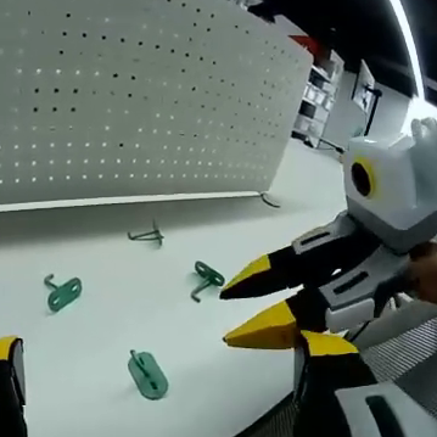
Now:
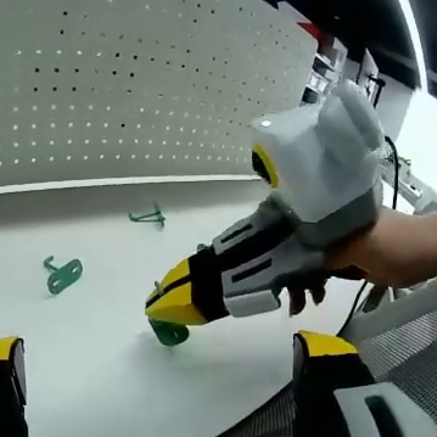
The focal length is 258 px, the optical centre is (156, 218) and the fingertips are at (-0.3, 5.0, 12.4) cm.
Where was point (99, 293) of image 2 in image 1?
[98, 312]
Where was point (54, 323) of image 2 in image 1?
[54, 340]
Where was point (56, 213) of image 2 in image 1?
[56, 232]
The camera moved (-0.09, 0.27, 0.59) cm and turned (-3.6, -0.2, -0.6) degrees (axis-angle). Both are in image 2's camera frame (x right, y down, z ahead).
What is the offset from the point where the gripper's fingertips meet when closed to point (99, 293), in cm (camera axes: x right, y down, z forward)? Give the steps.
Same point in image 1: (98, 312)
Lens distortion: small
With the camera's turn undone = (98, 312) rotated by (3.6, 0.2, 0.6) degrees = (99, 293)
Disparity in x = 99 - 99 = 0 px, too small to triangulate
Depth: about 24.8 cm
Right of the camera: about -5.8 cm
Down from the camera: about 7.6 cm
From the fingertips = (right, down, depth) - fingertips = (-5.8, 7.6, 24.8) - (-0.3, 5.0, 12.4) = (-5.5, 2.6, 12.4) cm
Between the fingers? no
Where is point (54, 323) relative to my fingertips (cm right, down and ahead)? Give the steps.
Same point in image 1: (54, 340)
Lens distortion: too large to triangulate
Depth: about 20.9 cm
Right of the camera: about -9.4 cm
Down from the camera: about 9.5 cm
From the fingertips = (right, down, depth) - fingertips = (-9.4, 9.5, 20.9) - (-0.3, 5.0, 12.4) = (-9.1, 4.5, 8.5) cm
Between the fingers? no
